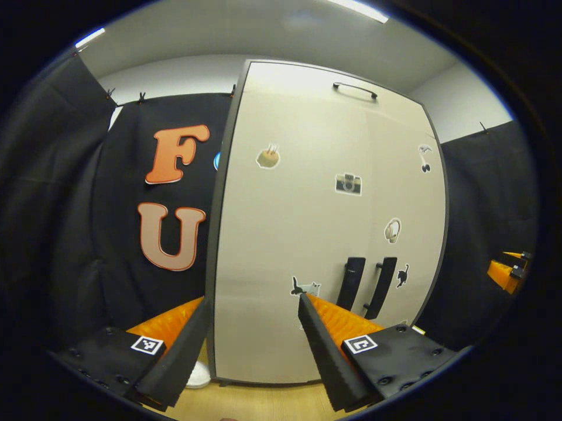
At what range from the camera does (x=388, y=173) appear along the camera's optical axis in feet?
1.11

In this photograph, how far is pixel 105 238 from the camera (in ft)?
1.76

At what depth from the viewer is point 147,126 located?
662mm

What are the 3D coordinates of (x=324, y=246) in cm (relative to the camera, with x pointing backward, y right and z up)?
(-30.4, 7.3, -6.8)

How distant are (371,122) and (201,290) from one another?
0.86 metres

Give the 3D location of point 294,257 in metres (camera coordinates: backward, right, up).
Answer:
(-0.294, 0.024, -0.086)

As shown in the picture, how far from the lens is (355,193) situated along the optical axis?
320 mm

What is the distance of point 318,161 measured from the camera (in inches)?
12.31

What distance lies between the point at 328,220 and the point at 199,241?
53.9cm

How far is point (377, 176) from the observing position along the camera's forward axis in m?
0.33

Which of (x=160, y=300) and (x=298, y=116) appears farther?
(x=160, y=300)

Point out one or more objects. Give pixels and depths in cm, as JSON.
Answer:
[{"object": "beige shoe cabinet", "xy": [291, 234], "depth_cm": 29.6}]

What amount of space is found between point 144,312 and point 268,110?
3.505 feet

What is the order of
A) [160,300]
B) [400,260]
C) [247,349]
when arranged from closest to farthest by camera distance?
[247,349]
[400,260]
[160,300]

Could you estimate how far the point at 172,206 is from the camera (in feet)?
2.15

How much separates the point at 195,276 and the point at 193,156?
568 millimetres

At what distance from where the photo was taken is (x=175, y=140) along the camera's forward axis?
2.233 feet
